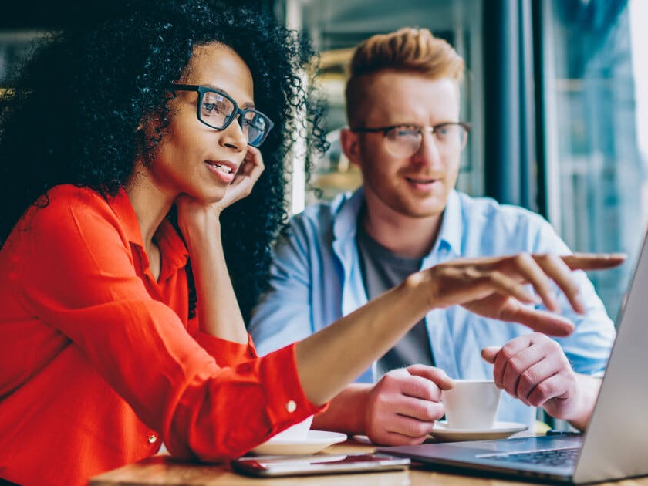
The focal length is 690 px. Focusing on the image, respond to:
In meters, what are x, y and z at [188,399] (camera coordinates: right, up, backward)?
(-0.15, -0.18, -0.78)

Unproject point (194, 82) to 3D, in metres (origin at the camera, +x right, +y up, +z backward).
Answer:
(-0.23, 0.28, -1.23)

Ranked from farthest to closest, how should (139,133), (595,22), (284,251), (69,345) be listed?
(595,22)
(284,251)
(139,133)
(69,345)

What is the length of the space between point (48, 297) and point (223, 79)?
49 centimetres

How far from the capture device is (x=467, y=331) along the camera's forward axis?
1601mm

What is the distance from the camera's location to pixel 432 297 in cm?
72

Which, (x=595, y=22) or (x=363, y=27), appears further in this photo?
(x=363, y=27)

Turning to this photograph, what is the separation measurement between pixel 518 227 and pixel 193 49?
2.97 ft

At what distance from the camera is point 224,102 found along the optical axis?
1191 millimetres

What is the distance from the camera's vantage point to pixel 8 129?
1.33 meters

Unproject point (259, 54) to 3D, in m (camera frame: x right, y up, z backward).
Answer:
(-0.14, 0.40, -1.49)

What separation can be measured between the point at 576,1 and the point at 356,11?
1344 millimetres

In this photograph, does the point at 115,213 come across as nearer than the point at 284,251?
Yes

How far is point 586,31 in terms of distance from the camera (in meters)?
2.16

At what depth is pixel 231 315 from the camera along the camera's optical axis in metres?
1.23

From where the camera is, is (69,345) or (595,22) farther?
(595,22)

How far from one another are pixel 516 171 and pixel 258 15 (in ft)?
3.68

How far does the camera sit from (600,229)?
2042 millimetres

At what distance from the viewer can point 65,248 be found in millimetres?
956

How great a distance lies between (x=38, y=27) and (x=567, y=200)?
9.79 feet

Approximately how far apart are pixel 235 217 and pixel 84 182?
496 mm

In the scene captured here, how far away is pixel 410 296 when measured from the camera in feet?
2.39

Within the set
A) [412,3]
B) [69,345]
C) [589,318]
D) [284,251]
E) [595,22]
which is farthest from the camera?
[412,3]
